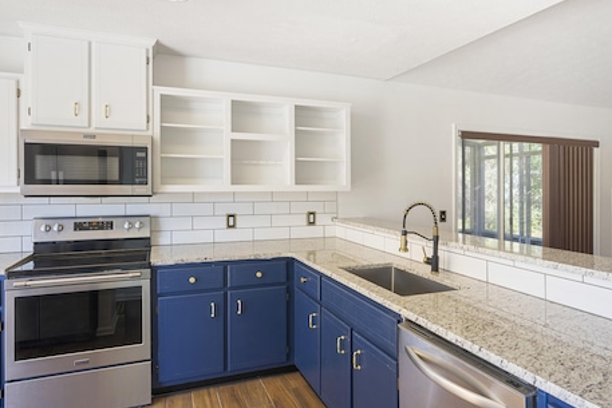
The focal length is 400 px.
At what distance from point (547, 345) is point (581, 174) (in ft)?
14.9

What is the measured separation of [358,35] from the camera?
104 inches

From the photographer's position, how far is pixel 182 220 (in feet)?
10.5

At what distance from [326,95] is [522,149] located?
253cm

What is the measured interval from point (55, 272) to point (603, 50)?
4.51 meters

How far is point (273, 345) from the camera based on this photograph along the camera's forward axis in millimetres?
2886

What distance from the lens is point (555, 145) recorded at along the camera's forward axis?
4.58m

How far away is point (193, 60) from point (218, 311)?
6.38 ft

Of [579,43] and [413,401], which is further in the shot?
[579,43]

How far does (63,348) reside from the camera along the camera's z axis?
8.05ft

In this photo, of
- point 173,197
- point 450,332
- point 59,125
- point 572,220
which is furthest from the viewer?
point 572,220

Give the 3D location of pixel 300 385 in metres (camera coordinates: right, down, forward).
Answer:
(-0.03, 1.22, 2.80)

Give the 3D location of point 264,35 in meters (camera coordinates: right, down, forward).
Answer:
(-0.28, -1.16, 2.70)

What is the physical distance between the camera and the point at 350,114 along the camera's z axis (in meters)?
3.40

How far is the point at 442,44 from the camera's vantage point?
2.79 meters

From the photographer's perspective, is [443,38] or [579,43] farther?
[579,43]

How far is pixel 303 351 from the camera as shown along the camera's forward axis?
2738 millimetres

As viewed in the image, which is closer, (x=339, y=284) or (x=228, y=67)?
(x=339, y=284)

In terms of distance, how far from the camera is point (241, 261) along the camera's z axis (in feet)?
9.12

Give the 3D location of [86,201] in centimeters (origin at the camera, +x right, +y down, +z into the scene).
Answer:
(-155, -3, 294)

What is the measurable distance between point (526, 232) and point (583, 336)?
3788mm

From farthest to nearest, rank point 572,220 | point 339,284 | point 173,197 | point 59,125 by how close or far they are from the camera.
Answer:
point 572,220
point 173,197
point 59,125
point 339,284

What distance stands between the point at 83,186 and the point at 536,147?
4602 millimetres
